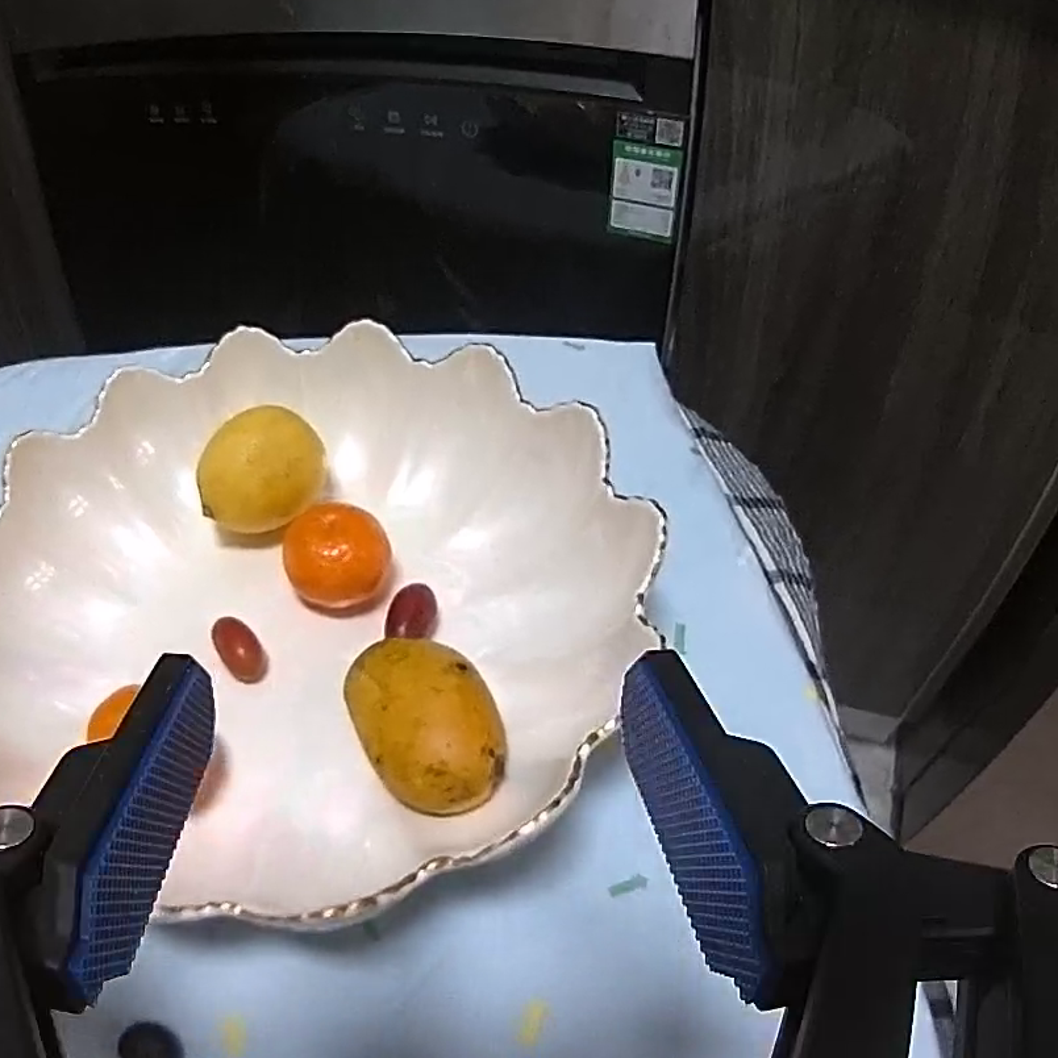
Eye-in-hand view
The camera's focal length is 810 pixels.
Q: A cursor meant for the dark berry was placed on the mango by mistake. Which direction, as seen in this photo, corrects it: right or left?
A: left
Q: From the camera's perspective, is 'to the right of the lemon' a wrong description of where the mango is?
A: no
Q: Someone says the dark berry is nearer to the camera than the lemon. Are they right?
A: yes
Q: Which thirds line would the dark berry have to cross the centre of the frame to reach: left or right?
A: right
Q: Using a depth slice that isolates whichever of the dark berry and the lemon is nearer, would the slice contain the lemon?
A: no
